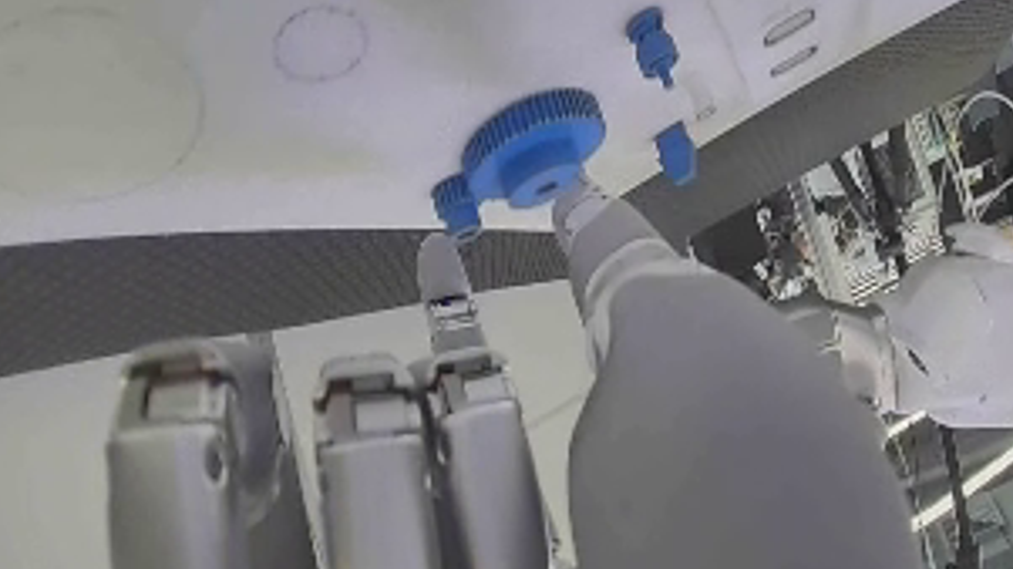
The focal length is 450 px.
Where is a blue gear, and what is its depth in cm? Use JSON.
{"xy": [540, 146], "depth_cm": 17.5}
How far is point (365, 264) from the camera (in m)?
0.251
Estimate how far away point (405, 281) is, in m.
0.316
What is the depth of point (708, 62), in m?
0.189
